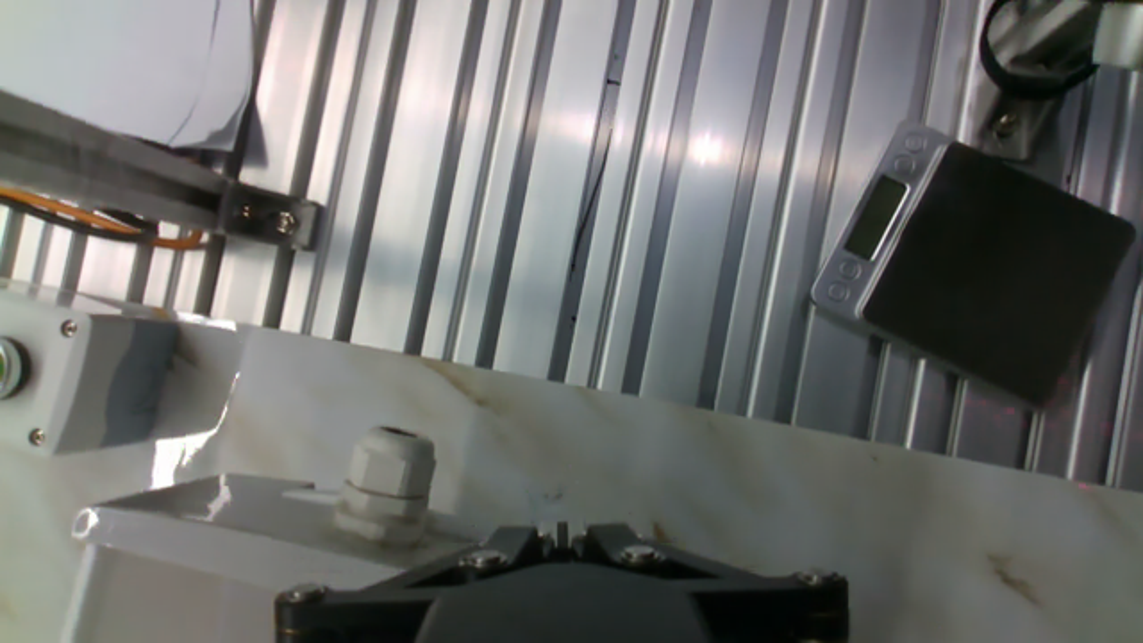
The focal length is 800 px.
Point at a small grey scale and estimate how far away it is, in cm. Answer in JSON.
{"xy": [976, 268], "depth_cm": 40.2}
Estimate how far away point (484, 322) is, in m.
0.44
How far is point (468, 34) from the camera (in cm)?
44.7
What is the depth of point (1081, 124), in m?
0.42
